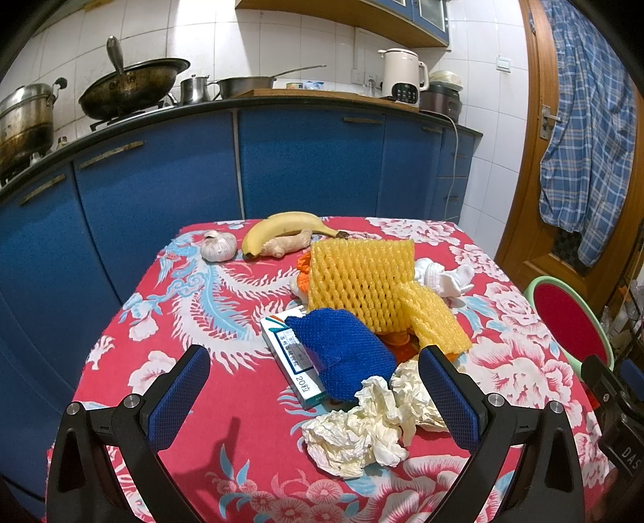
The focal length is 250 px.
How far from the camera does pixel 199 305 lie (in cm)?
26.3

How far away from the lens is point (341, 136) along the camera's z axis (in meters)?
0.615

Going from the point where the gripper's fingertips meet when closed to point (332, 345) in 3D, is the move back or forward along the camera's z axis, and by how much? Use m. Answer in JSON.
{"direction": "forward", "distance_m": 0.024}

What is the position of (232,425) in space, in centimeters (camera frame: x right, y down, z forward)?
(-6.3, 11.3, 15.5)

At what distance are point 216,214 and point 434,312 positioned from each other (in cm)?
53.2

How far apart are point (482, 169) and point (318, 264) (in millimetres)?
1386

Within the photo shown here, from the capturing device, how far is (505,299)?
0.890 feet

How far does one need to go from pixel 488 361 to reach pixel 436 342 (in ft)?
0.382

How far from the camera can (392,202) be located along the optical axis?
0.872m

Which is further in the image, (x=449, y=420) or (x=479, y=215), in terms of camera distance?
(x=479, y=215)

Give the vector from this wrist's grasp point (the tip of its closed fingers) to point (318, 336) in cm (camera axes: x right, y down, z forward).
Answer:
(0.2, 0.4, 2.5)

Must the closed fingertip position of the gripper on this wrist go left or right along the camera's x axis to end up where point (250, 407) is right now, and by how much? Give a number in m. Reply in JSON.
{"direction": "left", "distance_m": 0.051}

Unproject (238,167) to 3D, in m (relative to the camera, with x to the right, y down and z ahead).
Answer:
(-0.183, -0.254, 0.524)

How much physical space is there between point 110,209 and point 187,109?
26.9 centimetres

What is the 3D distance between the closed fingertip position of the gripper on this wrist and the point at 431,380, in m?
0.064

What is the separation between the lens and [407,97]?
765 millimetres

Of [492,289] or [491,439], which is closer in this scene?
[491,439]

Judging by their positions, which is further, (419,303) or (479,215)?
(479,215)

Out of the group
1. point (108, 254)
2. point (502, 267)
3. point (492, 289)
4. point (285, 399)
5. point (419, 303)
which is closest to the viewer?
point (419, 303)

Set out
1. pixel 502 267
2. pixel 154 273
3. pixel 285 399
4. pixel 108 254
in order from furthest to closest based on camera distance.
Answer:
pixel 502 267 > pixel 108 254 > pixel 154 273 > pixel 285 399

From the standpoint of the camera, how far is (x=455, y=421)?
6.7 centimetres

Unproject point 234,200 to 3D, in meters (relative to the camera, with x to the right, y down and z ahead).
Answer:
(-0.197, -0.180, 0.559)

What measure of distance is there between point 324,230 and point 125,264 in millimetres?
472

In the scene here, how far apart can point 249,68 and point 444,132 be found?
2.850ft

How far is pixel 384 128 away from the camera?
2.206 feet

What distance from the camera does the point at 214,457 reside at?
0.131 meters

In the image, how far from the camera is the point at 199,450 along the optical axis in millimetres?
134
